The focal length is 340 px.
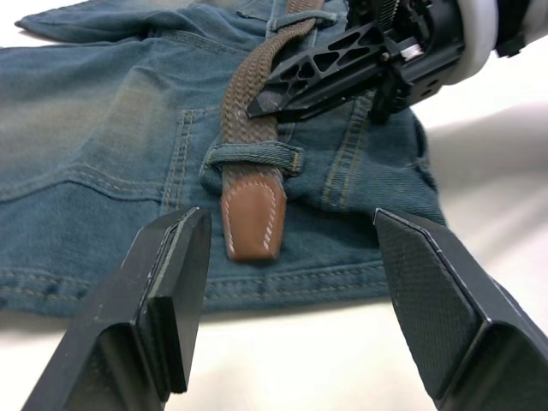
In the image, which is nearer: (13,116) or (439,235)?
(439,235)

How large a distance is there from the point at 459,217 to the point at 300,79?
114 millimetres

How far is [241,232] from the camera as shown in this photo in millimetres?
160

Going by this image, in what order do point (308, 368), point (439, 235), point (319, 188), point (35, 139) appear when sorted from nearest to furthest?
point (439, 235)
point (308, 368)
point (319, 188)
point (35, 139)

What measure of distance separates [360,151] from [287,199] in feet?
0.175

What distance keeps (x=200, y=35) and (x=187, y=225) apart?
0.945 ft

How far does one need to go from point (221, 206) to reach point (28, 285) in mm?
91

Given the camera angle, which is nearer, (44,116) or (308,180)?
(308,180)

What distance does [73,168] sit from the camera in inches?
7.73

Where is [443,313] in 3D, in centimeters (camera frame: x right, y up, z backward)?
(3.3, -2.1, -6.3)

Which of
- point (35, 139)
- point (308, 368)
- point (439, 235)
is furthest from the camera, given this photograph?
point (35, 139)

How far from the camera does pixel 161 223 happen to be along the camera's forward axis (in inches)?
2.96

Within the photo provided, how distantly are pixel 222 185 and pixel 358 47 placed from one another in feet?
0.316

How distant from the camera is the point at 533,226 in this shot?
178 mm

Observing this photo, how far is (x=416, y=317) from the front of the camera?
73 millimetres

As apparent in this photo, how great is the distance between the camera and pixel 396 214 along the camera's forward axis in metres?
0.087

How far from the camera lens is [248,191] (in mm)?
166

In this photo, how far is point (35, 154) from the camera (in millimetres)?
209

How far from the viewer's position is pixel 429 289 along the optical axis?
0.222 feet

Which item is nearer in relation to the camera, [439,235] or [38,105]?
[439,235]

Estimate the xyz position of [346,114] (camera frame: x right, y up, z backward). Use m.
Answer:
(0.048, 0.056, -0.209)

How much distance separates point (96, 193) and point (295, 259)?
0.376ft

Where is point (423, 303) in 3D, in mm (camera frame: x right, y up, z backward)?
(33, -21, -70)
